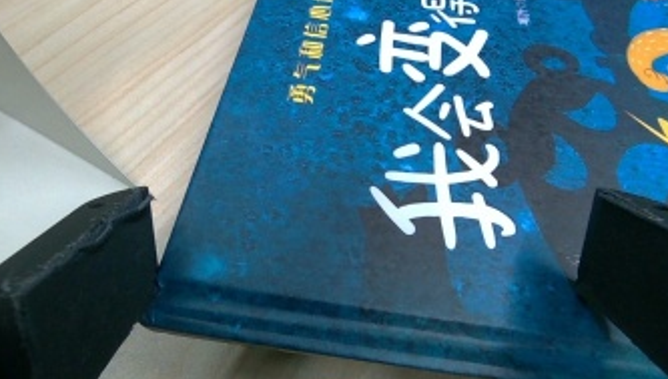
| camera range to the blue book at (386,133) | 11 cm |
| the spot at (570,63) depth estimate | 13 cm |
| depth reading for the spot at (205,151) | 10 cm |
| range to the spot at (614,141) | 11 cm |
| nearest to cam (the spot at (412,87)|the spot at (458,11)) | The spot at (412,87) |
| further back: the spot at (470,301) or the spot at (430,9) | The spot at (430,9) |
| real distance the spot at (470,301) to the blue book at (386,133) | 4 cm |
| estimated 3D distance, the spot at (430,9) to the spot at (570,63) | 5 cm |
